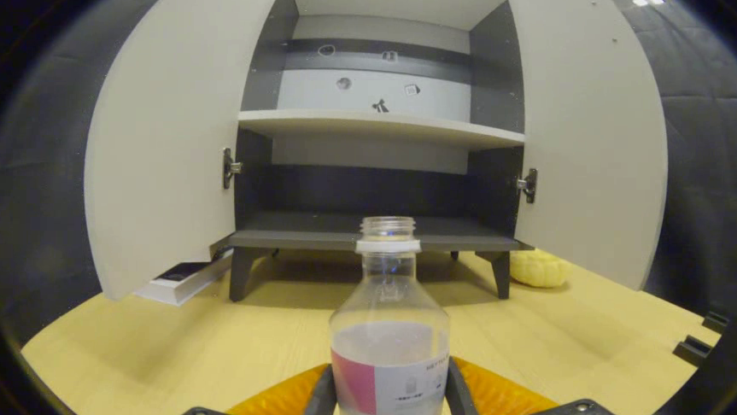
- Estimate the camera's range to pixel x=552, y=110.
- I'd say 32.7 cm.
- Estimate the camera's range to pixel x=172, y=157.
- I'd say 22.6 cm.
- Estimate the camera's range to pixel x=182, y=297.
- I'd say 37.5 cm.
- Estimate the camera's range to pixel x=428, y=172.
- I'd say 63.7 cm.
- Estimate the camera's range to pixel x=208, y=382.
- I'd say 20.8 cm.
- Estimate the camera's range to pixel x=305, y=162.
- I'd say 61.2 cm.
